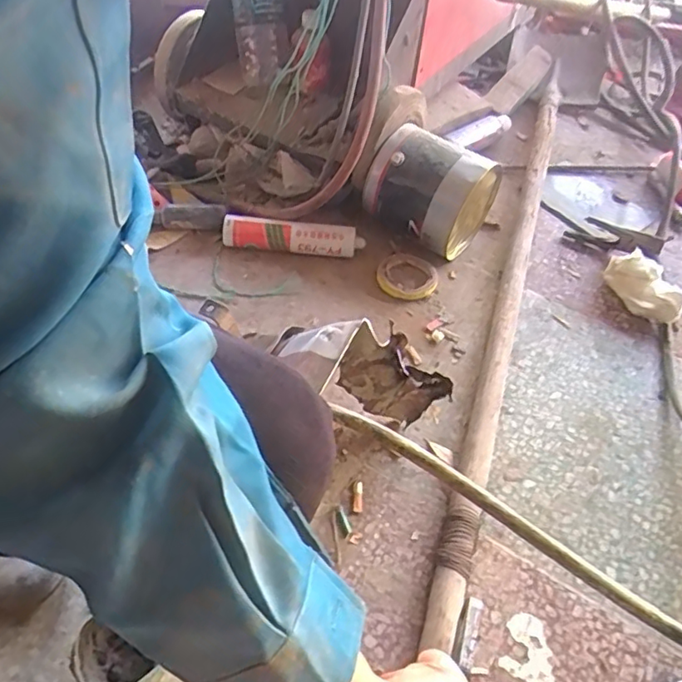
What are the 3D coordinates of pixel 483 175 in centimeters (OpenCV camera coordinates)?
(21.9, -25.4, 89.8)

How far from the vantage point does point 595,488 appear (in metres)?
0.706

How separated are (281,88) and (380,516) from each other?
0.689 m

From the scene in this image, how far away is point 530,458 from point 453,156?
455mm

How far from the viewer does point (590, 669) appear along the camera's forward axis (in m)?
0.580

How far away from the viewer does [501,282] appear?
0.903m

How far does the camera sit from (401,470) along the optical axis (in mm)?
702

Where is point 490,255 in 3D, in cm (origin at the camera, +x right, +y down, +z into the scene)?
(24.3, -13.9, 95.3)

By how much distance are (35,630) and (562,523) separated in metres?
0.567

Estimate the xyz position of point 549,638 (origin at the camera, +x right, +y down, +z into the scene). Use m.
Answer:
(0.212, 0.302, 0.594)

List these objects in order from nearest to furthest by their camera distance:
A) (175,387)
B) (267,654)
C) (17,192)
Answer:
1. (17,192)
2. (175,387)
3. (267,654)

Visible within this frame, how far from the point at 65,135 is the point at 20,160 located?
0.018m

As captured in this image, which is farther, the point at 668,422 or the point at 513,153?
the point at 513,153

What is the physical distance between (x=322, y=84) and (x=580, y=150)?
0.579 m

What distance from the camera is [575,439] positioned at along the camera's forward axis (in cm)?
74.7

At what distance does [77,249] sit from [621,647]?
2.099 feet

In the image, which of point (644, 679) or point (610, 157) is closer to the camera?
point (644, 679)

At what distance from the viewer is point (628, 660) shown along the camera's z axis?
0.586 m

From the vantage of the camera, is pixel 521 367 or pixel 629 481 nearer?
pixel 629 481

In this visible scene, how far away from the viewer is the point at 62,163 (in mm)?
197

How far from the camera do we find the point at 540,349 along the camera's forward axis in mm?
839

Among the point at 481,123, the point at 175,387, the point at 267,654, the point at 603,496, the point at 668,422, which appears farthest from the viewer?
the point at 481,123

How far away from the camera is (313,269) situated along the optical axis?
91.5cm
